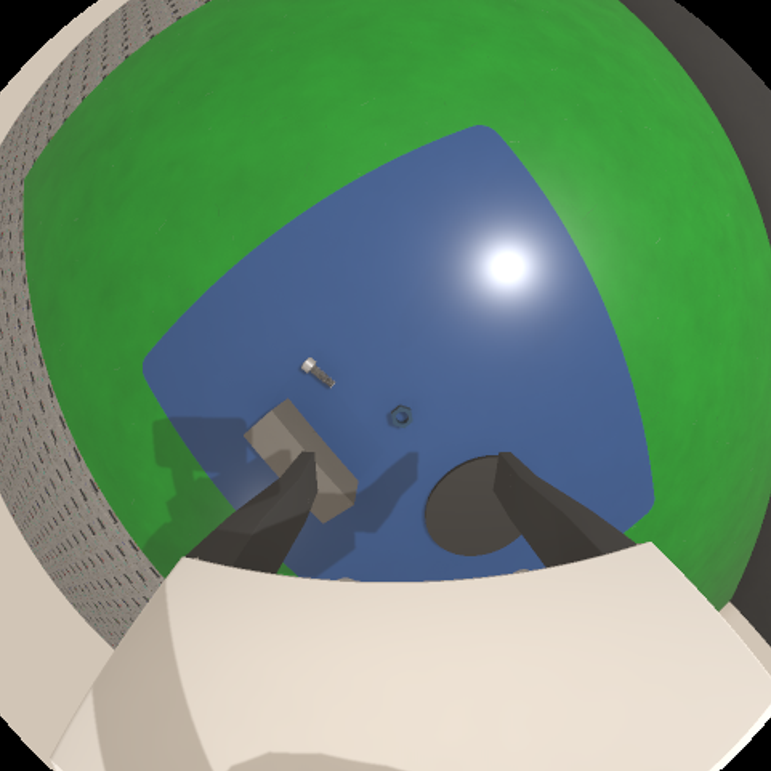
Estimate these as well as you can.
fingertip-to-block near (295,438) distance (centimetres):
7.7
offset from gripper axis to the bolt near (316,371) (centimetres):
left: 5.3, then up: 3.6
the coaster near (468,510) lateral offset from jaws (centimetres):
right: 5.2
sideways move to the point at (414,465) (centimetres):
right: 1.0
